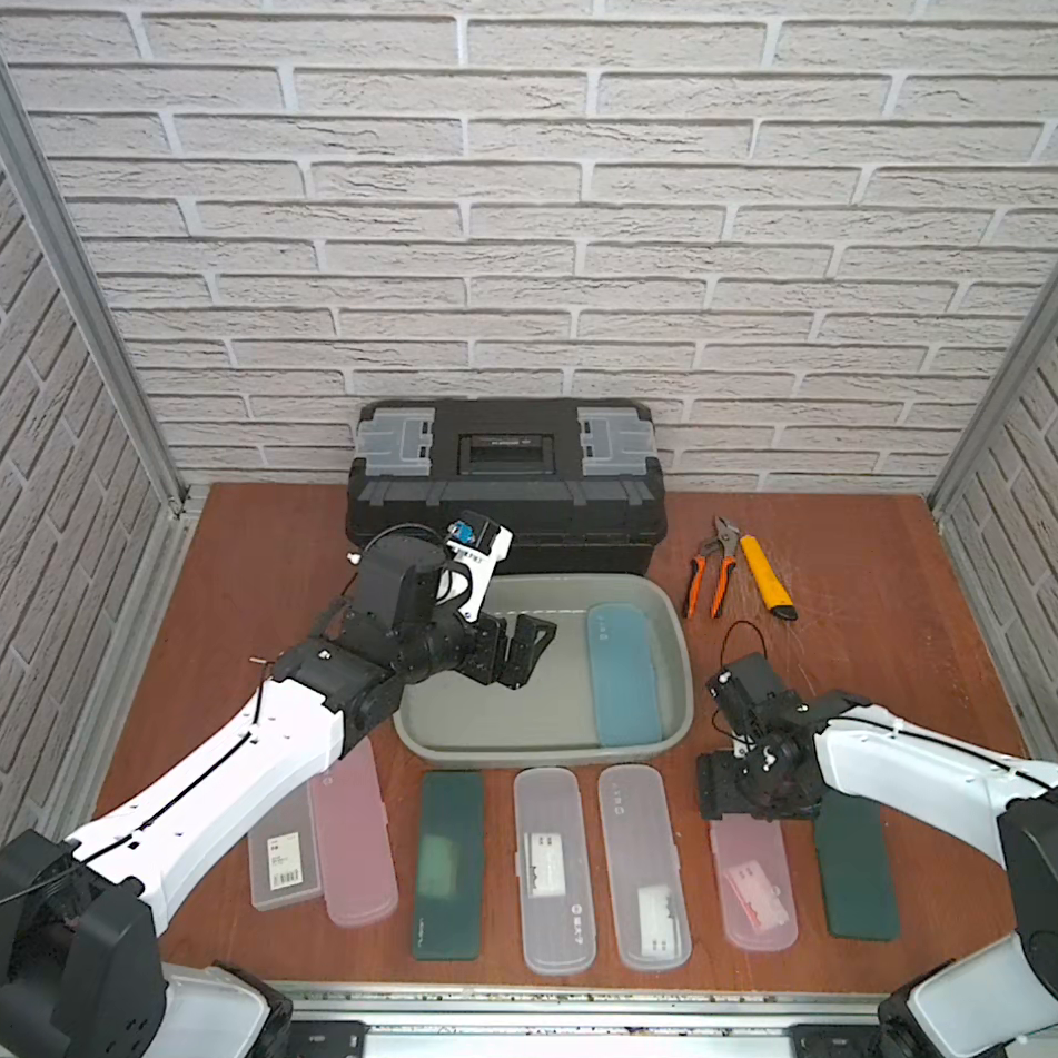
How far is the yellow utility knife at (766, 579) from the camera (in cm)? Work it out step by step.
Actual span ≈ 14.0 cm
Endpoints: (741, 538), (790, 620)
Span in pixels = √((790 − 741)² + (620 − 538)²) = 96 px
Focal length ≈ 810 px
Depth = focal length × actual span ÷ span in pixels = 810 × 14.0 ÷ 96 = 118.1 cm
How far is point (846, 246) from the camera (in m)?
0.97
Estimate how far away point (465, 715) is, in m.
0.98
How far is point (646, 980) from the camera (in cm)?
80.6
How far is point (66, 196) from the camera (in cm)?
91.7
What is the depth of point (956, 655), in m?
1.05
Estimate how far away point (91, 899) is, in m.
0.45
